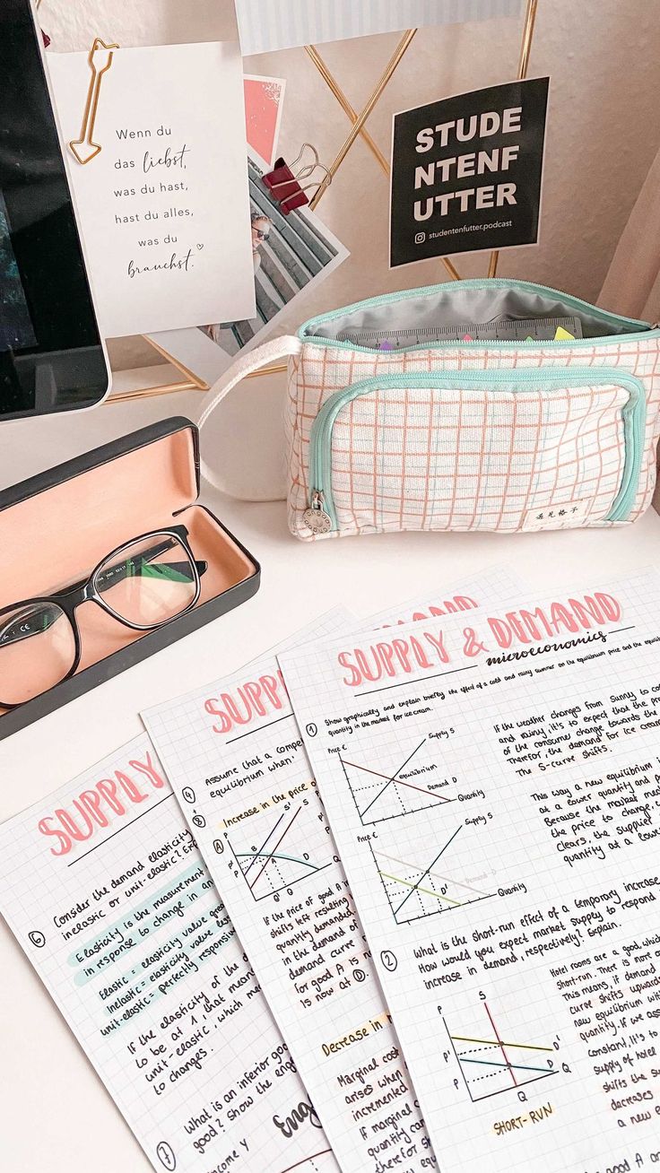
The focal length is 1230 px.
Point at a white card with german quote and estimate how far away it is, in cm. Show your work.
Location: (160, 182)
Edges: (138, 48), (180, 327)
Span in pixels = √((180 - 138)² + (327 - 48)²) = 282 px
Physical span ≈ 14.4 cm
Depth = focal length · physical span / span in pixels = 1230 · 14.4 / 282 = 62.8 cm
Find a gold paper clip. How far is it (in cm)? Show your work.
Location: (91, 102)
Edges: (82, 163), (103, 41)
Span in pixels = √((103 - 82)² + (163 - 41)²) = 124 px
Physical span ≈ 6.0 cm
Depth = focal length · physical span / span in pixels = 1230 · 6.0 / 124 = 59.5 cm
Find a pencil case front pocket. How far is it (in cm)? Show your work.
Location: (477, 452)
Edges: (308, 469), (643, 438)
Span in pixels = √((643 - 308)² + (469 - 438)²) = 336 px
Physical span ≈ 16.5 cm
Depth = focal length · physical span / span in pixels = 1230 · 16.5 / 336 = 60.4 cm
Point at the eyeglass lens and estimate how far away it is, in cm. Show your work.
Location: (148, 581)
Edges: (101, 598), (193, 564)
Span in pixels = √((193 - 101)² + (598 - 564)²) = 98 px
Physical span ≈ 4.9 cm
Depth = focal length · physical span / span in pixels = 1230 · 4.9 / 98 = 61.5 cm
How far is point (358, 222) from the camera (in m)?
0.72
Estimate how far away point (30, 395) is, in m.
0.55
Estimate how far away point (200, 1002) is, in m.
0.51
